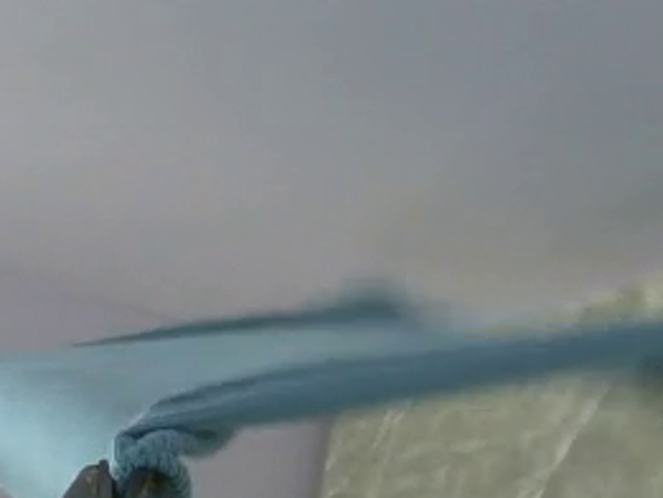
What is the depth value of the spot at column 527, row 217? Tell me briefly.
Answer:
Maybe 0.683 metres.
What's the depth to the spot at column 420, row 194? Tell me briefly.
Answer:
I'd estimate 0.673 metres.
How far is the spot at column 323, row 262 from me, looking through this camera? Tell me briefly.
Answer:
It's 0.807 metres away.
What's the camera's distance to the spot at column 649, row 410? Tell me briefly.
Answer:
Somewhere near 0.686 metres.
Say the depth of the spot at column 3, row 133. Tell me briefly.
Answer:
Somewhere near 0.679 metres.
